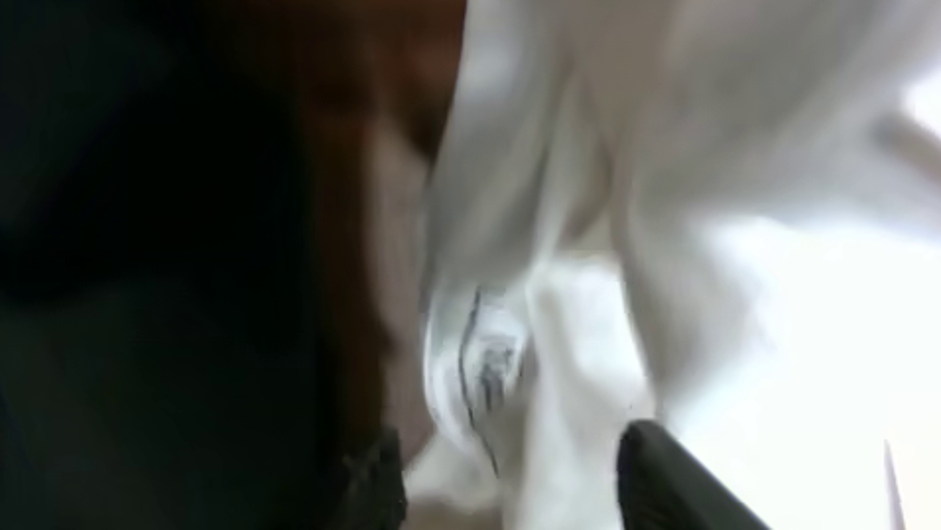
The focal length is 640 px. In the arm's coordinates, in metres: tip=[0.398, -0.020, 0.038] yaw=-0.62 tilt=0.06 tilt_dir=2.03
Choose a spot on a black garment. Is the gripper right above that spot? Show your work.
Black garment: pixel (101, 367)
Spot straight below the gripper: (512, 350)
Gap right in the image ≈ -0.069 m
Gap up in the image ≈ 0.004 m
Image right, in the arm's axes = (cos(yaw), sin(yaw)) = (cos(-0.62), sin(-0.62)) = (0.814, -0.581)
Image up, in the arm's axes = (-sin(yaw), cos(yaw)) = (0.581, 0.814)
Move = gap right × image right + gap up × image up = -0.069 × (0.814, -0.581) + 0.004 × (0.581, 0.814) = (-0.054, 0.043) m
New position = tip + move = (0.398, -0.020) + (-0.054, 0.043) = (0.344, 0.023) m
Distance to move = √((-0.054)² + 0.043²) = 0.069 m
Lined up (within 0.02 m)? 0.069 ≥ 0.02, so no
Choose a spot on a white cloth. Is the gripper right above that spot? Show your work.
White cloth: pixel (717, 10)
Spot straight below the gripper: (512, 350)
Gap right in the image ≈ 0.031 m
Gap up in the image ≈ 0.060 m
Image right, in the arm's axes = (cos(yaw), sin(yaw)) = (cos(-0.62), sin(-0.62)) = (0.814, -0.581)
Image up, in the arm's axes = (-sin(yaw), cos(yaw)) = (0.581, 0.814)
Move = gap right × image right + gap up × image up = 0.031 × (0.814, -0.581) + 0.060 × (0.581, 0.814) = (0.060, 0.031) m
New position = tip + move = (0.398, -0.020) + (0.060, 0.031) = (0.458, 0.011) m
Distance to move = √(0.060² + 0.031²) = 0.068 m
Lined up (within 0.02 m)? 0.068 ≥ 0.02, so no
